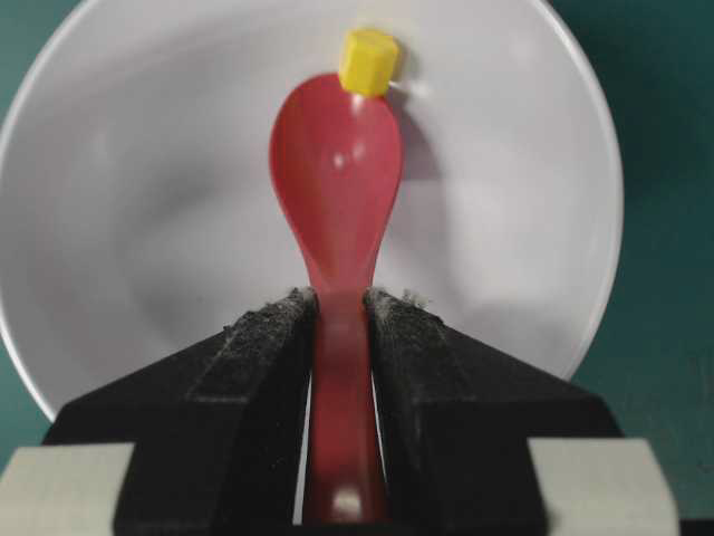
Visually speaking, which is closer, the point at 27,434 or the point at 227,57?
the point at 227,57

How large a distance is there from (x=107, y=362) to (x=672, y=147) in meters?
0.199

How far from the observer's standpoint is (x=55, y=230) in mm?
217

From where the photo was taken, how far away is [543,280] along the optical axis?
21.3cm

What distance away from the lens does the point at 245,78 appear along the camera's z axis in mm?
229

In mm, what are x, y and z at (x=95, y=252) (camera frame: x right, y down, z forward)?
(-81, -8, 227)

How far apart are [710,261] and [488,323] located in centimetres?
8.3

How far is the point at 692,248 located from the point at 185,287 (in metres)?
0.173

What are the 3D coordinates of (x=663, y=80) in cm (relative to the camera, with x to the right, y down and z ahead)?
(10.8, -6.8, 25.1)

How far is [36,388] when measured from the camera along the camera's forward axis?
0.200 meters

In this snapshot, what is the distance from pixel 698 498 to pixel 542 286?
0.324 feet

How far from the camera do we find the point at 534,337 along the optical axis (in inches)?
8.28

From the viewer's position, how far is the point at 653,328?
0.814 feet

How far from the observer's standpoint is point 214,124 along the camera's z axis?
0.237 meters

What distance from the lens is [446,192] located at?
9.49 inches

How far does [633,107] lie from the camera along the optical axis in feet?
0.827

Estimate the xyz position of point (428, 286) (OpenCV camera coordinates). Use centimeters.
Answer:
(2.6, 0.3, 24.7)

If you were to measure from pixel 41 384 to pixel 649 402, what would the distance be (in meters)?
0.194
